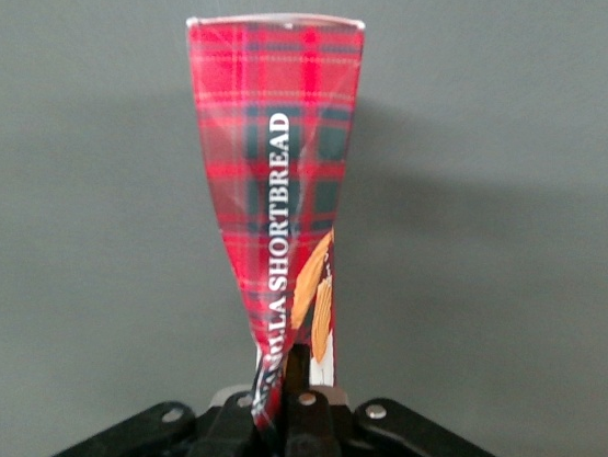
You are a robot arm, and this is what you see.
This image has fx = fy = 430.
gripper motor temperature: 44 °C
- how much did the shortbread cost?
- Can't tell from the photo.
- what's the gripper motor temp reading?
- 44 °C
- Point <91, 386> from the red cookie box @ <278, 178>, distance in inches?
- about 11.3 inches
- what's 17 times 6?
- 102
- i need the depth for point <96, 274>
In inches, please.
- about 11.1 inches
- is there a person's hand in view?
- No, no hand visible.
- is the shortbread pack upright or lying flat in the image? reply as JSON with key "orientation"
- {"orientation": "upright"}
